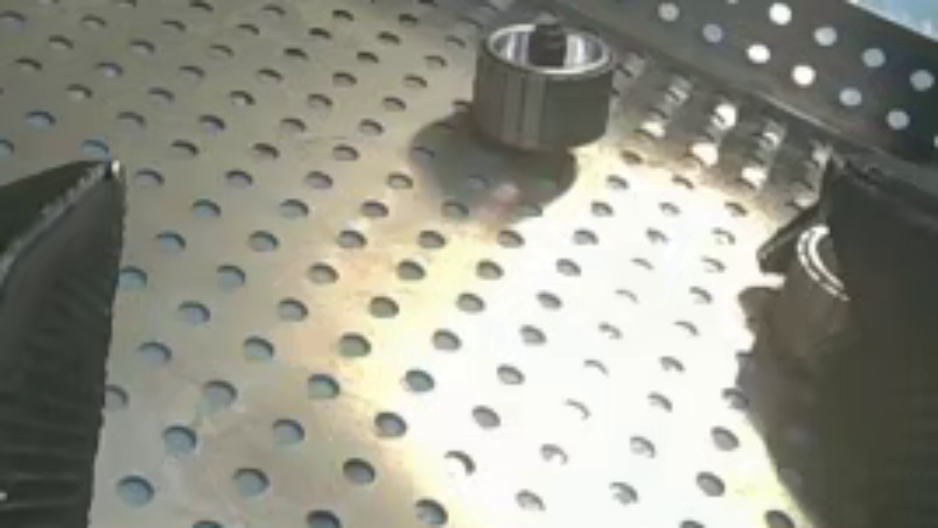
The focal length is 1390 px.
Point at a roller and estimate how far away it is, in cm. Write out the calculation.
Pixel: (540, 82)
Edge pixels: (474, 87), (614, 87)
Apparent size = 614 - 474 = 140 px
Actual size ~ 3.5 cm
Distance from the camera = focal length * actual size / apparent size = 1390 * 3.5 / 140 = 34.8 cm
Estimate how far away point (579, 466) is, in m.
0.270
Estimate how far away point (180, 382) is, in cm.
26.0
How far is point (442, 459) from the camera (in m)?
0.263
